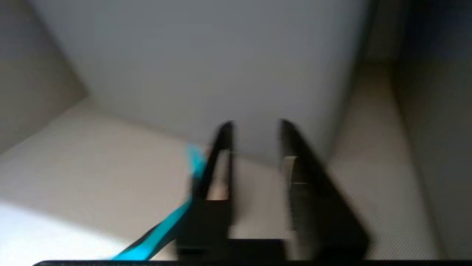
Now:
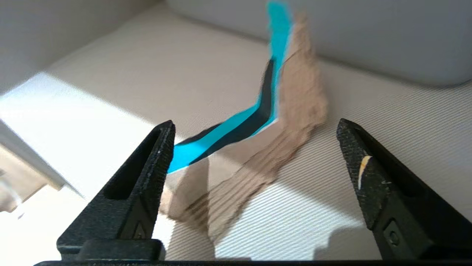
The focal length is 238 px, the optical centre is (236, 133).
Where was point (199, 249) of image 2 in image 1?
out of view
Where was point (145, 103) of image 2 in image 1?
[78, 219]
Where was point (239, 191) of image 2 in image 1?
out of view
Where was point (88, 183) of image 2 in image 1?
out of view
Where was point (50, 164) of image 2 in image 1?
out of view
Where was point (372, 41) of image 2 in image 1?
[253, 151]
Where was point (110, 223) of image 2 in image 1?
on the gripper
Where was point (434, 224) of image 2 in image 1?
on the gripper
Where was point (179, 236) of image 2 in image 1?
out of view
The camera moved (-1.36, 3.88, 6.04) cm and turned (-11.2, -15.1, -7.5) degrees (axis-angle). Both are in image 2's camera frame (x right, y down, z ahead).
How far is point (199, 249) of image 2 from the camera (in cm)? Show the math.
Same point in image 1: out of view, so can't triangulate
Estimated depth ≈ 10.5 cm
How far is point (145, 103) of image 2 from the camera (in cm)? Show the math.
Same point in image 1: (78, 219)
Lens distortion: small
With the camera's turn undone = (78, 219) rotated by (11.2, 15.1, 7.5) degrees = (155, 148)
Shift in y = 148 − 103 = 45 px
Pixels from centre = 148 − 133 = 15 px
Depth = (focal length × move down − pixels from centre × move ahead) ÷ shift = (238 × 3.88 − 15 × 6.04) ÷ 45 = (923.44 − 90.6) ÷ 45 = 832.84 ÷ 45 = 18.5 cm
